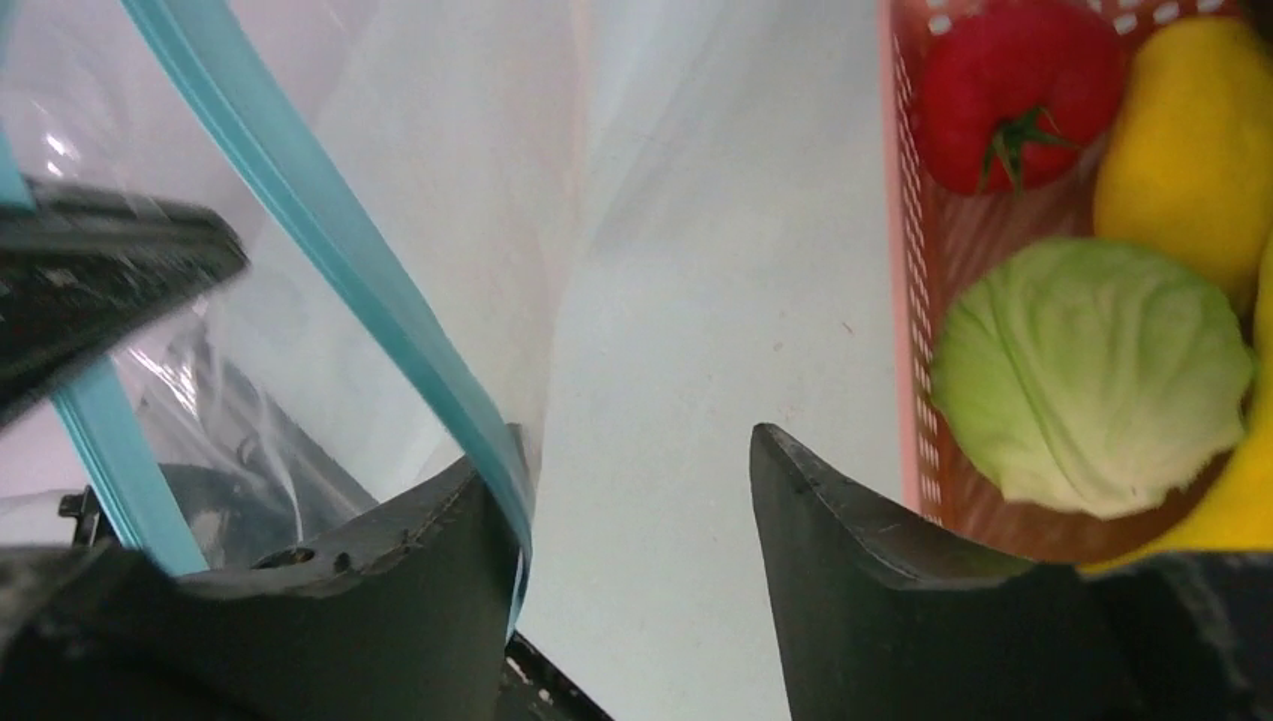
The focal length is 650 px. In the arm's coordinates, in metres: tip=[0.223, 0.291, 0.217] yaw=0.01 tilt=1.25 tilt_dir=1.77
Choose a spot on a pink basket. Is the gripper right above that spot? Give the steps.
Pink basket: at (957, 233)
Spot straight below the gripper: (639, 437)
Gap right in the image ≈ 0.069 m
Gap up in the image ≈ 0.128 m
Image right, in the arm's axes = (cos(yaw), sin(yaw)) = (cos(0.01), sin(0.01)) = (1.000, 0.010)
Image up, in the arm's axes = (-sin(yaw), cos(yaw)) = (-0.010, 1.000)
Move = gap right * image right + gap up * image up = 0.069 * (1.000, 0.010) + 0.128 * (-0.010, 1.000) = (0.068, 0.129) m
Target = tip + move = (0.223, 0.291) + (0.068, 0.129) = (0.291, 0.420) m
Distance to move = sqrt(0.068^2 + 0.129^2) = 0.146 m
Lined up (within 0.02 m)? 0.146 >= 0.02, so no
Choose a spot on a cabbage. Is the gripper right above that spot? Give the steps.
Cabbage: at (1093, 361)
Spot straight below the gripper: (639, 437)
Gap right in the image ≈ 0.102 m
Gap up in the image ≈ 0.034 m
Image right, in the arm's axes = (cos(yaw), sin(yaw)) = (cos(0.01), sin(0.01)) = (1.000, 0.010)
Image up, in the arm's axes = (-sin(yaw), cos(yaw)) = (-0.010, 1.000)
Move = gap right * image right + gap up * image up = 0.102 * (1.000, 0.010) + 0.034 * (-0.010, 1.000) = (0.102, 0.035) m
Target = tip + move = (0.223, 0.291) + (0.102, 0.035) = (0.325, 0.326) m
Distance to move = sqrt(0.102^2 + 0.035^2) = 0.108 m
Lined up (within 0.02 m)? 0.108 >= 0.02, so no
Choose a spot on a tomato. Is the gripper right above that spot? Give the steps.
Tomato: at (1018, 96)
Spot straight below the gripper: (639, 437)
Gap right in the image ≈ 0.101 m
Gap up in the image ≈ 0.152 m
Image right, in the arm's axes = (cos(yaw), sin(yaw)) = (cos(0.01), sin(0.01)) = (1.000, 0.010)
Image up, in the arm's axes = (-sin(yaw), cos(yaw)) = (-0.010, 1.000)
Move = gap right * image right + gap up * image up = 0.101 * (1.000, 0.010) + 0.152 * (-0.010, 1.000) = (0.099, 0.153) m
Target = tip + move = (0.223, 0.291) + (0.099, 0.153) = (0.322, 0.444) m
Distance to move = sqrt(0.099^2 + 0.153^2) = 0.182 m
Lined up (within 0.02 m)? 0.182 >= 0.02, so no
